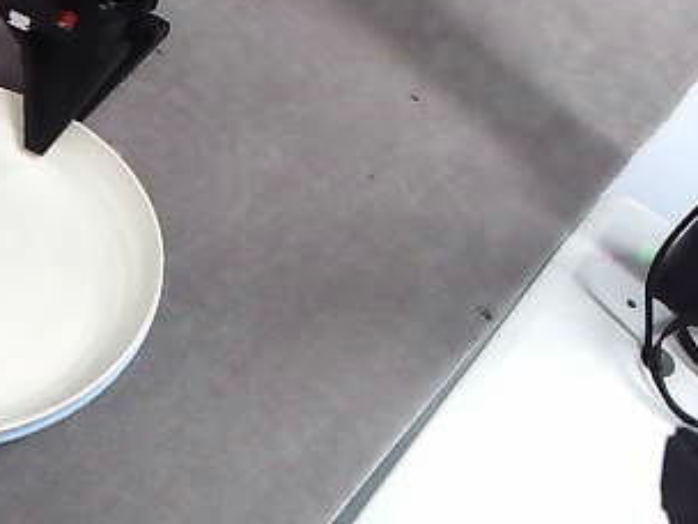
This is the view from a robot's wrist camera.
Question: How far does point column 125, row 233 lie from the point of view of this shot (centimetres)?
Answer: 52.4 centimetres from the camera.

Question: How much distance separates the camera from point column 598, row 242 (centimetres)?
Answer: It's 64.2 centimetres away.

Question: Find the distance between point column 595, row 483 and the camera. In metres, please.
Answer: I'd say 0.542 metres.

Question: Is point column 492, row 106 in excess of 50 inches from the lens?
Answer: no

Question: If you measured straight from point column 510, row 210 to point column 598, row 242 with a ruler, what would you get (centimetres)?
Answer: Roughly 5.6 centimetres in a straight line.

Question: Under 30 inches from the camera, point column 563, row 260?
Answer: yes

